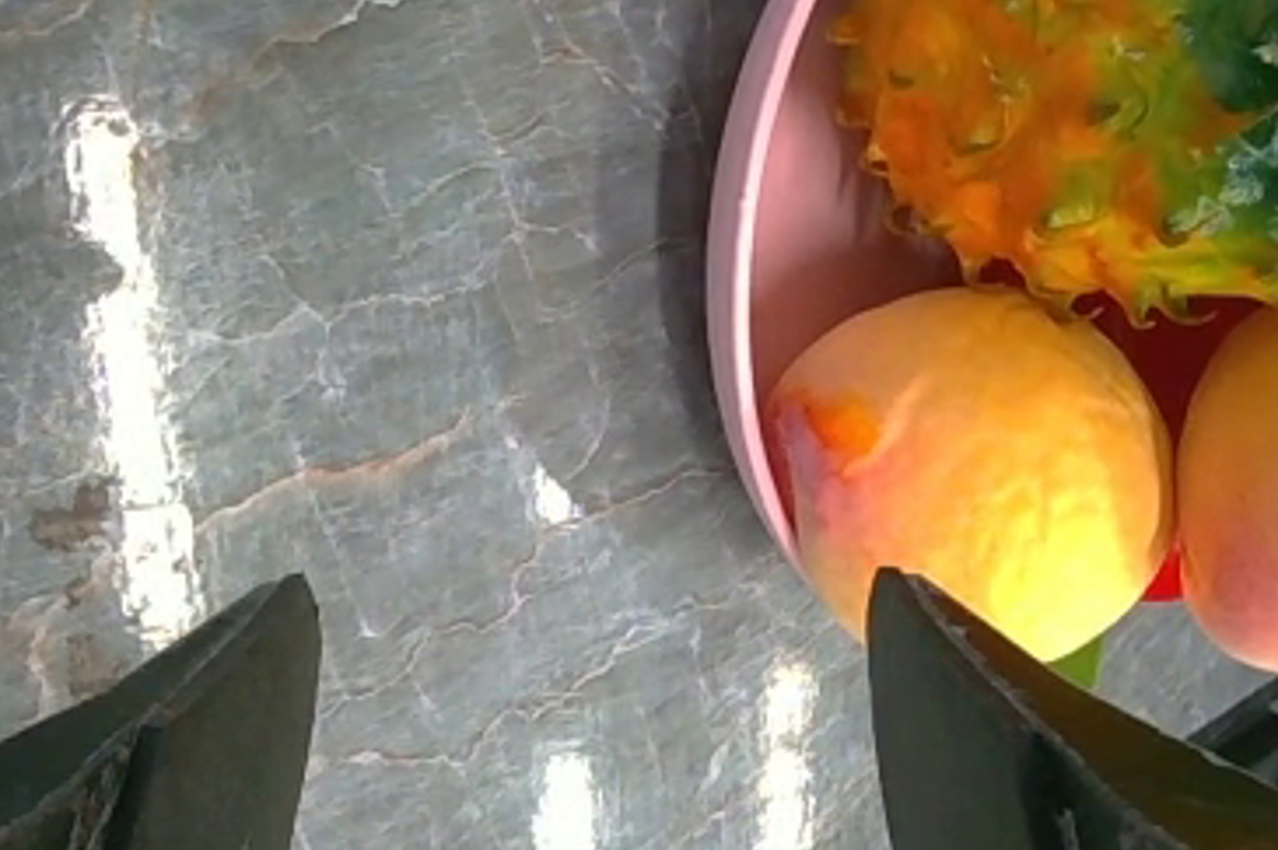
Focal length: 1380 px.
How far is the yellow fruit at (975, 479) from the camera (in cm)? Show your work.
Actual size ≈ 6.9 cm
Opposite edges: (796, 523), (1163, 434)
Apparent size = √((1163 − 796)² + (523 − 434)²) = 378 px
Distance from the camera = focal length × actual size ÷ apparent size = 1380 × 6.9 ÷ 378 = 25.2 cm
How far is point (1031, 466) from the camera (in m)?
0.24
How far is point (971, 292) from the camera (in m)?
0.26
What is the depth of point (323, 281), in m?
0.23
